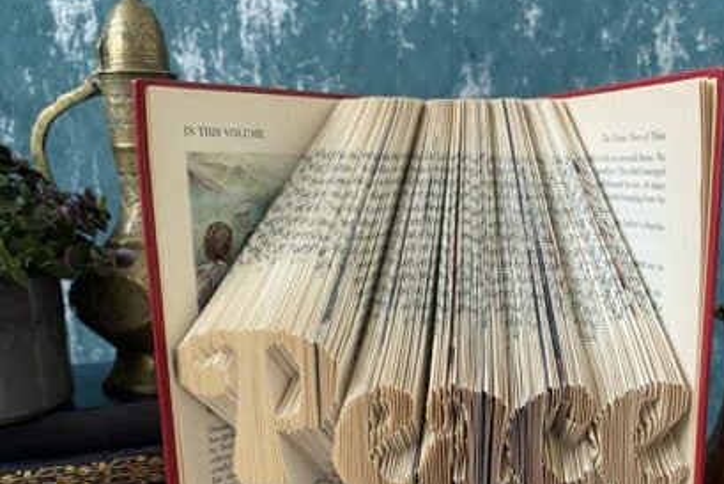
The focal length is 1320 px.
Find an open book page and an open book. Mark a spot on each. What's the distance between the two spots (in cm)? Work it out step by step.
Open book page: at (673, 275), depth ≈ 44.0 cm
Open book: at (434, 364), depth ≈ 44.6 cm
Difference in the image plane ≈ 8.5 cm
Depth difference = 44.6 − 44.0 = 0.6 cm
Straight-line distance = √(difference in the image plane² + depth difference²) = √(8.5² + 0.6²) = 8.5 cm
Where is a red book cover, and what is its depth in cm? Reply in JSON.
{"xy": [165, 350], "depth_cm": 46.2}
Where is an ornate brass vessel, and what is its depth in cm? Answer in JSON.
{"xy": [114, 84], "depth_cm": 56.1}
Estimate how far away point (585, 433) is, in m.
0.453
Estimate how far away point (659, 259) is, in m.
0.446
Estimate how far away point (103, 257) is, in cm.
57.2
